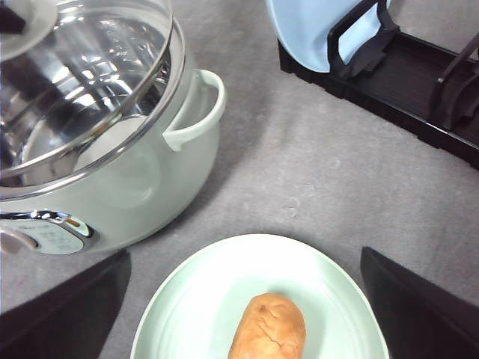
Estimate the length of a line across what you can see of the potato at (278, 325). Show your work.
Real size ~ 5.0 cm
Opposite edges: (238, 325), (304, 325)
Size in pixels = 304 - 238 = 66 px
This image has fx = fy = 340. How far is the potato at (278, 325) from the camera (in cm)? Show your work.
Depth = focal length * real size / size in pixels = 340 * 5.0 / 66 = 25.8 cm
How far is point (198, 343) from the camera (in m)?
0.294
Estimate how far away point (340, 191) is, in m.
0.349
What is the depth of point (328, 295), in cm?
29.3
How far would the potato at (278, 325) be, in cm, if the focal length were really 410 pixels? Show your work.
Depth = focal length * real size / size in pixels = 410 * 5.0 / 66 = 31.1 cm
